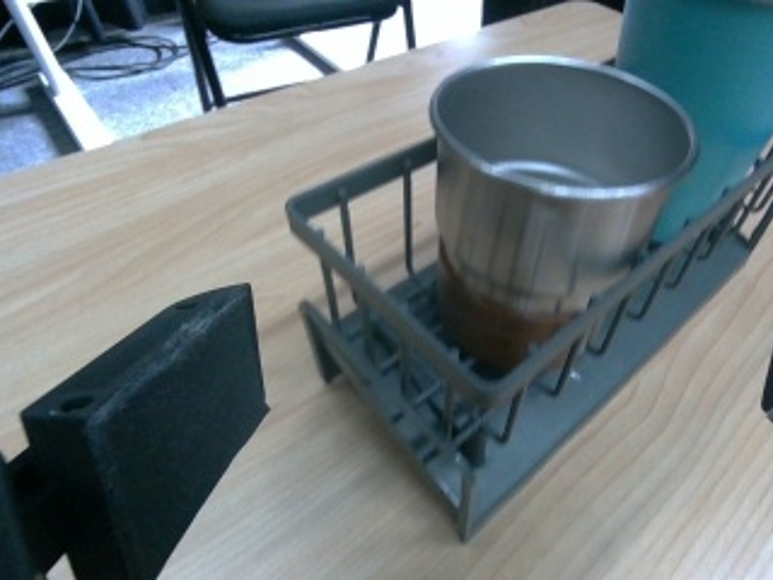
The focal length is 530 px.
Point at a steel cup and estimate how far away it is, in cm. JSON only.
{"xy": [561, 196], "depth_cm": 12.8}
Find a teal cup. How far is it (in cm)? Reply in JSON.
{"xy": [728, 83], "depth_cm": 17.9}
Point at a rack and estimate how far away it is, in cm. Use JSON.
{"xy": [496, 467], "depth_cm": 19.8}
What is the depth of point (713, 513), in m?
0.208
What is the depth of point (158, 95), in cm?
151.2
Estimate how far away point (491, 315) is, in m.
0.170
